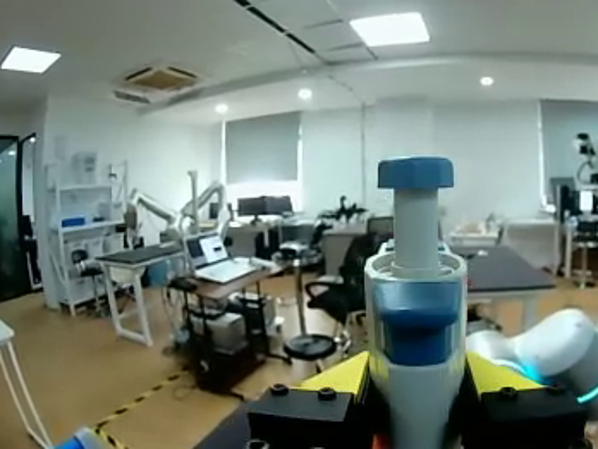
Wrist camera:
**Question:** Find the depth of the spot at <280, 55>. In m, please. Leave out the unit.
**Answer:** 3.51

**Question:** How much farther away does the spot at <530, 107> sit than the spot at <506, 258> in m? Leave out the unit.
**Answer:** 2.09

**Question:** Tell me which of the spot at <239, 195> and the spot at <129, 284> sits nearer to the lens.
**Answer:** spot at <129, 284>

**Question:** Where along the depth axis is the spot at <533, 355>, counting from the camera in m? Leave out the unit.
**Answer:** 0.36

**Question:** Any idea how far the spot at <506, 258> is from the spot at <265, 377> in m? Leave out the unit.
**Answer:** 1.83

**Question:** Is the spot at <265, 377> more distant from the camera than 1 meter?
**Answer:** Yes.

